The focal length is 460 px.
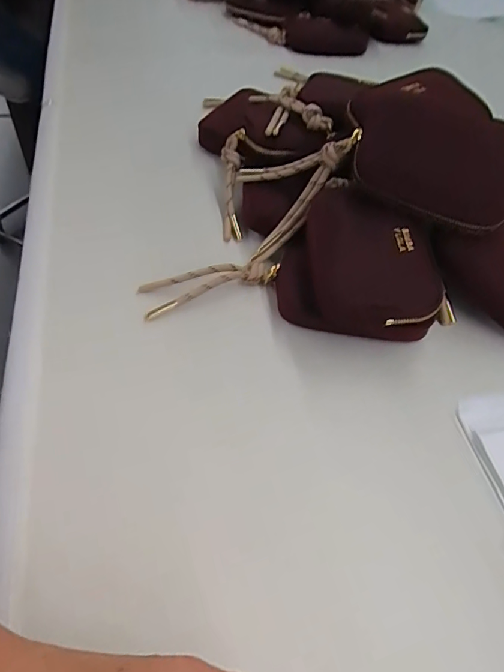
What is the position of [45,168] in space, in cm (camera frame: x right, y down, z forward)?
(-19.8, -16.1, 44.6)

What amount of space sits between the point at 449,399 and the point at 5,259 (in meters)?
1.375

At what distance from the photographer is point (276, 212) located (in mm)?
377

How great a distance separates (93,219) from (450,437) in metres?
0.361

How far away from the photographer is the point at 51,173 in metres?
0.444

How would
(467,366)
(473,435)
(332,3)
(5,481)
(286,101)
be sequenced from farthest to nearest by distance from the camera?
(332,3) → (286,101) → (467,366) → (473,435) → (5,481)

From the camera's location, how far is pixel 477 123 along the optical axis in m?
0.406

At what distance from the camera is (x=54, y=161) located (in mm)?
449

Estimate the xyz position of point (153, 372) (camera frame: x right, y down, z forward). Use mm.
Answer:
(-74, 27, 347)

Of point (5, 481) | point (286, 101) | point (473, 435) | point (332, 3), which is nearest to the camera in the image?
point (5, 481)

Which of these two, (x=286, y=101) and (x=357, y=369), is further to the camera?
(x=286, y=101)

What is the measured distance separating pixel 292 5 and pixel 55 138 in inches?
18.29

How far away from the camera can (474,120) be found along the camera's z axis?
0.405 meters

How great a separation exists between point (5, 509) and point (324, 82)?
0.437 m

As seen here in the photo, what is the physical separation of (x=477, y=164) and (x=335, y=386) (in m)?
0.262

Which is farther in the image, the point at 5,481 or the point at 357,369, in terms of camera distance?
the point at 357,369

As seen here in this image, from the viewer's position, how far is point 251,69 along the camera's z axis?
74.5 centimetres

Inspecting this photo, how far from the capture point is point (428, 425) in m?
0.308

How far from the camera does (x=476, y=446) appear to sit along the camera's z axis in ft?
0.966

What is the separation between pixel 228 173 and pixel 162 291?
0.438 ft

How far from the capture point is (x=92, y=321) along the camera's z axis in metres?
0.371

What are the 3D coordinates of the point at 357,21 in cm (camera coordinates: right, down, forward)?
(15.9, -47.1, 69.5)
